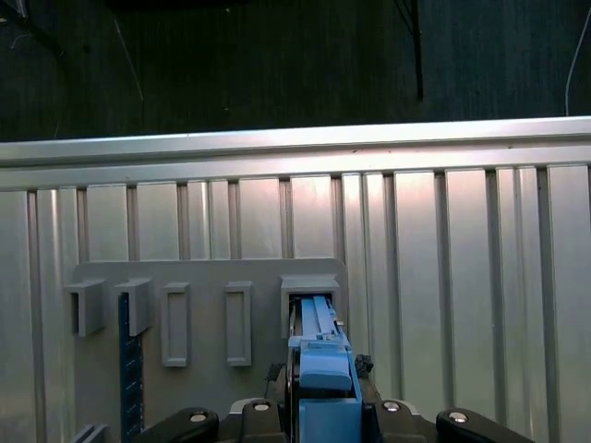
Nearer to camera: the surface at <107, 394>, or the surface at <476, 40>?
(a) the surface at <476, 40>
(b) the surface at <107, 394>
b
The surface at <193, 16> — depth?
(a) 53.3cm
(b) 110.6cm
b
Please tell me the depth of the surface at <72, 369> as seen from the camera.
(a) 10.2cm
(b) 46.0cm
(c) 16.9cm
(d) 27.9cm
d
